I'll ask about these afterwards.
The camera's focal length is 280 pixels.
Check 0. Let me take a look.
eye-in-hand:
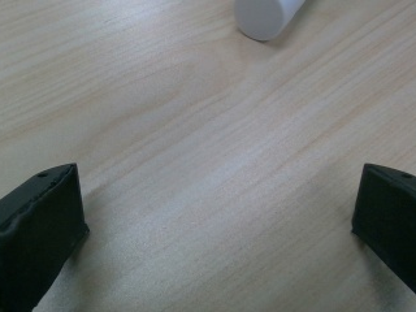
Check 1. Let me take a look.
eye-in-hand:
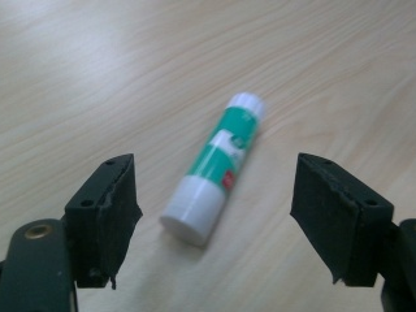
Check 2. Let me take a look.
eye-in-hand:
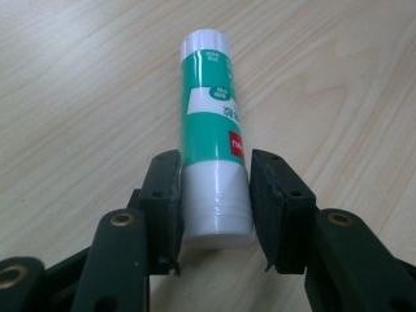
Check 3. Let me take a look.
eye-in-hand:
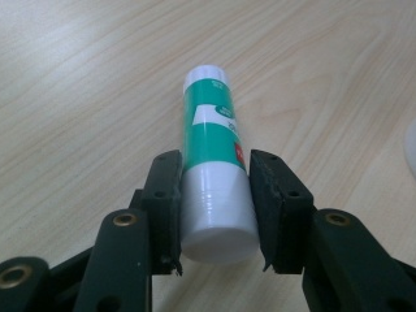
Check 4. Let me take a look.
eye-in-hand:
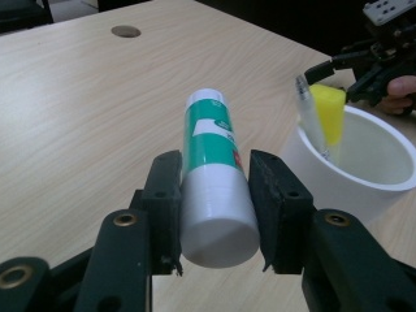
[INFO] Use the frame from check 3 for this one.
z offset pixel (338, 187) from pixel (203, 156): 5.4 cm
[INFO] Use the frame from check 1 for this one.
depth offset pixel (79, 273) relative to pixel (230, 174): -8.6 cm
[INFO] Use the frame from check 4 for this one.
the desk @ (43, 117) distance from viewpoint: 29.0 cm
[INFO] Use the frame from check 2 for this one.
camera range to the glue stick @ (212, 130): 9.8 cm
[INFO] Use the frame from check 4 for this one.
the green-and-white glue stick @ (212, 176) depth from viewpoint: 9.4 cm
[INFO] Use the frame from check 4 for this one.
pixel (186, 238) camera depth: 8.3 cm
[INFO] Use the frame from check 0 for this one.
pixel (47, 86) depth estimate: 12.4 cm
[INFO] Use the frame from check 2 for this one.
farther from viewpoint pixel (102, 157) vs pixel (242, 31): pixel (242, 31)
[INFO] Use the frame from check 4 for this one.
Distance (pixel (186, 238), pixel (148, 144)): 22.1 cm
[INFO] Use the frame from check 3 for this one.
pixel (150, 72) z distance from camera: 17.8 cm
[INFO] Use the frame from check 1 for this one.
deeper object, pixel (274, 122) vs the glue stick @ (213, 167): pixel (274, 122)
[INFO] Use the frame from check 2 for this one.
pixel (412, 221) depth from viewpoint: 12.6 cm
